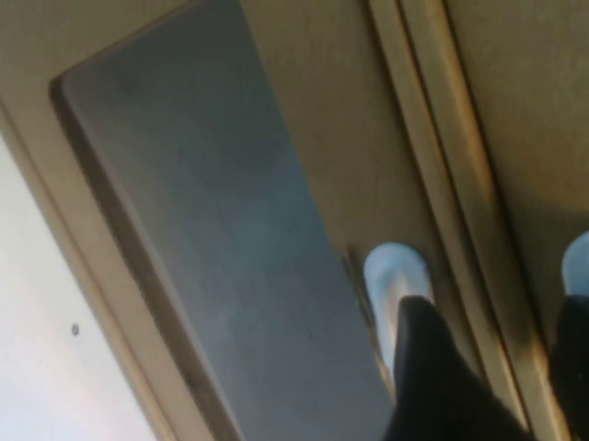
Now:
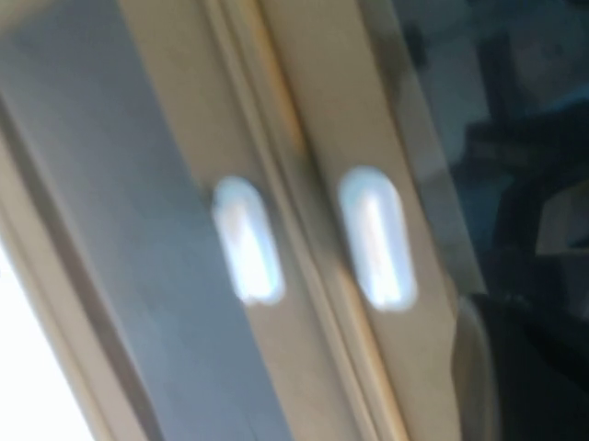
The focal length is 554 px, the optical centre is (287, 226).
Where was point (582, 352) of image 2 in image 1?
on the gripper
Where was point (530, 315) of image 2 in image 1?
on the gripper
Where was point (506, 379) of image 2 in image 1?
on the gripper
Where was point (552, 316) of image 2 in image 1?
on the gripper
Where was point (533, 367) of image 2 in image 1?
on the gripper
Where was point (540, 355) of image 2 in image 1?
on the gripper
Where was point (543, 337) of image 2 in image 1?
on the gripper
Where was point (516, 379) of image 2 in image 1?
on the gripper
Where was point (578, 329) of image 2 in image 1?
on the gripper
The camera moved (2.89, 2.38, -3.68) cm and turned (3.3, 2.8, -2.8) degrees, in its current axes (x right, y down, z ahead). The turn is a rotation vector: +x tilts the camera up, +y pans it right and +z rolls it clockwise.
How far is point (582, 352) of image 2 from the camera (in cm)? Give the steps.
Match in image 1: it moves with the camera, so can't triangulate
Estimated depth: about 8.6 cm
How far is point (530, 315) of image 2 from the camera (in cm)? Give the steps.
Match in image 1: it moves with the camera, so can't triangulate
Estimated depth: about 10.0 cm
